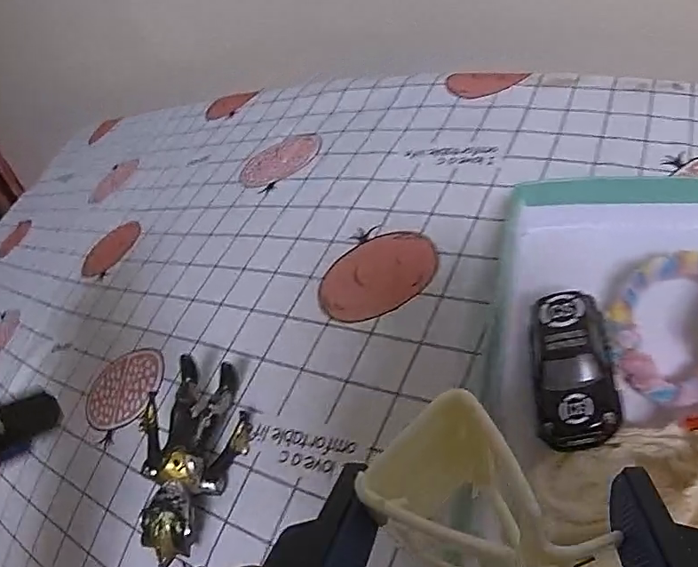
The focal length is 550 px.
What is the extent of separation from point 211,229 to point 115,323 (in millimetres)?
102

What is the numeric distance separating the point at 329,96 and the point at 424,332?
29.7 centimetres

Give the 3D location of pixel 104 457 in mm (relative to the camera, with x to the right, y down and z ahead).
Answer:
(-157, 100, 304)

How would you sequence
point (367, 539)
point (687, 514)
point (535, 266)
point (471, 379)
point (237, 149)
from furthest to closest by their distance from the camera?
1. point (237, 149)
2. point (535, 266)
3. point (471, 379)
4. point (687, 514)
5. point (367, 539)

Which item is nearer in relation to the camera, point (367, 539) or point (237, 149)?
point (367, 539)

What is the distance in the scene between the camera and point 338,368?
0.274 m

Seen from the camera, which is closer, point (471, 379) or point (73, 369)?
point (471, 379)

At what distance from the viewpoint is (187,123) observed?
0.592 metres

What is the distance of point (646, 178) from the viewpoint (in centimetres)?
23.6

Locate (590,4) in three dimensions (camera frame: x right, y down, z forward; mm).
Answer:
(179, -233, 372)

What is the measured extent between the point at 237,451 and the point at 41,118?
1.101 m

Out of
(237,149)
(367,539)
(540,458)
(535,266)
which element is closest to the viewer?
(367,539)

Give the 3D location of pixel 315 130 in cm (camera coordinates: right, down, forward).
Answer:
(-3.2, -12.9, 45.3)

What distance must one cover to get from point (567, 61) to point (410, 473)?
0.425 metres

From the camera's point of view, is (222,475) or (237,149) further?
(237,149)

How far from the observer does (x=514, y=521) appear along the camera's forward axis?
0.327 feet

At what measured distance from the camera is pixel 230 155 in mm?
485

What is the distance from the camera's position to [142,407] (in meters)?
0.316

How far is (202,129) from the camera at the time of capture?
1.833 feet

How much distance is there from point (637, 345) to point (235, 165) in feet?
1.208

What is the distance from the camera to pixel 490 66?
46.0 cm

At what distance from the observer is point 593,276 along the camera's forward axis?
24.2 centimetres

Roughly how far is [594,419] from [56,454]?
1.105ft
